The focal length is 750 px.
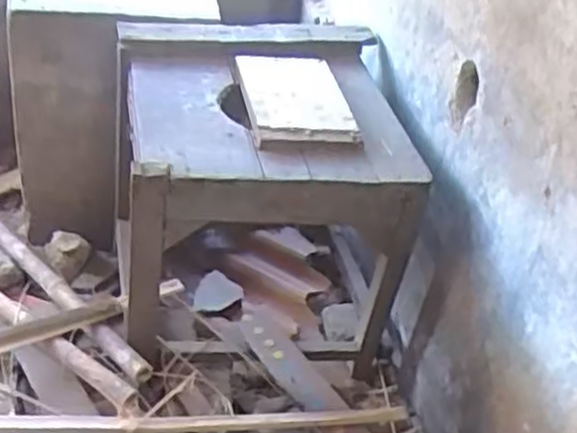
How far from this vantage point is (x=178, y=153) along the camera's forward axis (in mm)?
1043

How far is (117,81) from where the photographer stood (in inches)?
48.90

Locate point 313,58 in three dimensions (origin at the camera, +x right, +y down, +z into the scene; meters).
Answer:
(0.041, -0.263, 1.259)

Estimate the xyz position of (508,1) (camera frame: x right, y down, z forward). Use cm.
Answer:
(28.4, -27.8, 98.4)

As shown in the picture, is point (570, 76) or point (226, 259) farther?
point (226, 259)

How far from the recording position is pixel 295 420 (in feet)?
3.694

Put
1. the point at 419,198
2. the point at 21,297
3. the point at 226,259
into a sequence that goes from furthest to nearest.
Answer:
the point at 226,259 > the point at 21,297 > the point at 419,198

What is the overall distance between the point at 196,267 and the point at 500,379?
0.705 meters

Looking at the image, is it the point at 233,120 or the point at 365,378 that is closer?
the point at 233,120

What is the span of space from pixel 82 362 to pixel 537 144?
0.734 meters

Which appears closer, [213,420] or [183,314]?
[213,420]

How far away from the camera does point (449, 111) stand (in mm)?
1129

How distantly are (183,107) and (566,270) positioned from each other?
59.8 cm

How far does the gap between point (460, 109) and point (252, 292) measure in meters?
0.569

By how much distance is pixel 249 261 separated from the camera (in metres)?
1.461

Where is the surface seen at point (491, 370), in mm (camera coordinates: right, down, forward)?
(277, 210, 1033)

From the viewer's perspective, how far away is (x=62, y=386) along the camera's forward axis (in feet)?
3.841

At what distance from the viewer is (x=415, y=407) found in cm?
125.9

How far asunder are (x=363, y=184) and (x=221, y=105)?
0.271 m

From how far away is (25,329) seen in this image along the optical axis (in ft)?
3.762

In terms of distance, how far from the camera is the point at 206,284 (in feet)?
4.656

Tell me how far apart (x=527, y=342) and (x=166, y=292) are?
0.609 m

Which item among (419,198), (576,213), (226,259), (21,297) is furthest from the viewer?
(226,259)
